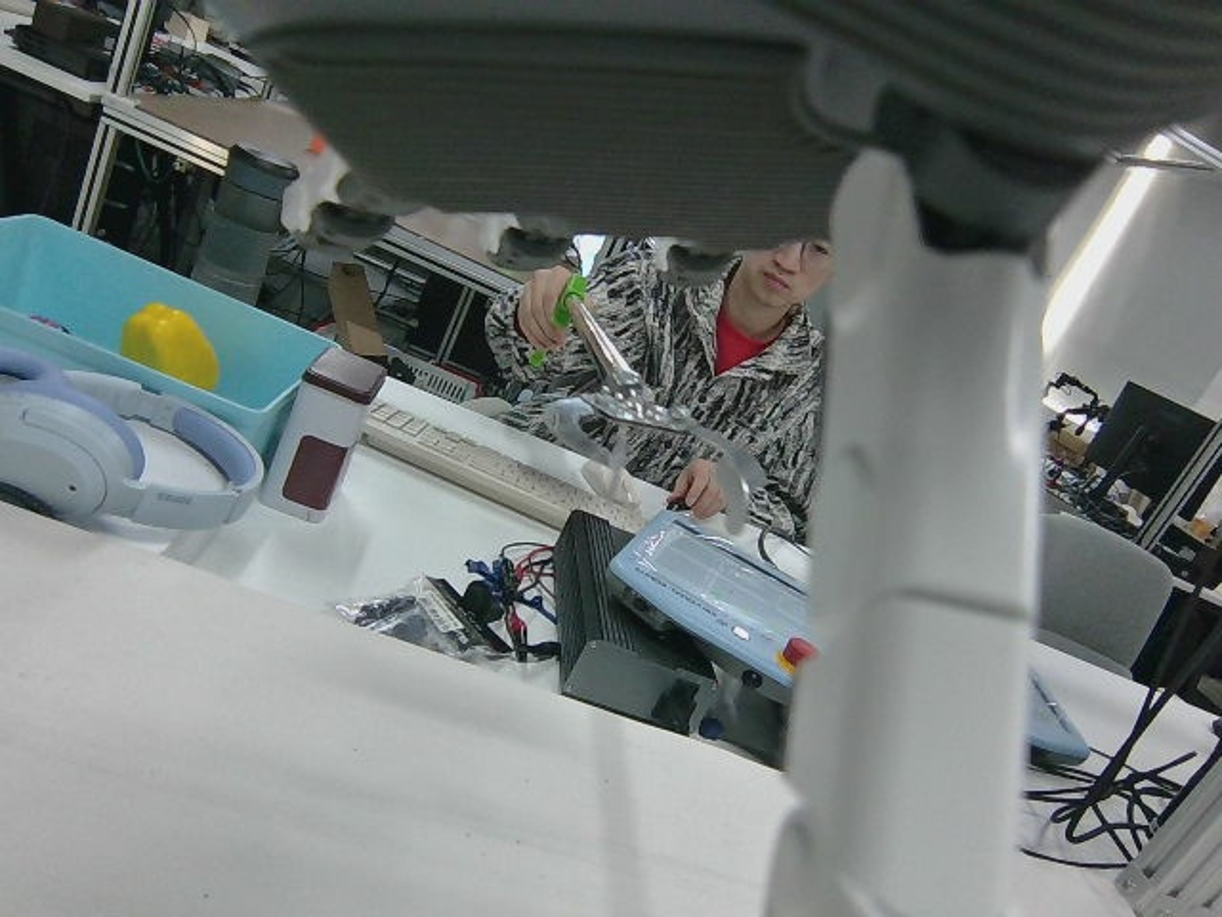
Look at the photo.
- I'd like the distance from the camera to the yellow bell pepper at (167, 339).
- 77.2cm
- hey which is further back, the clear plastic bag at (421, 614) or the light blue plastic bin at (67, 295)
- The light blue plastic bin
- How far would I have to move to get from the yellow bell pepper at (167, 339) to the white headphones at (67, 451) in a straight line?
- 29.3cm
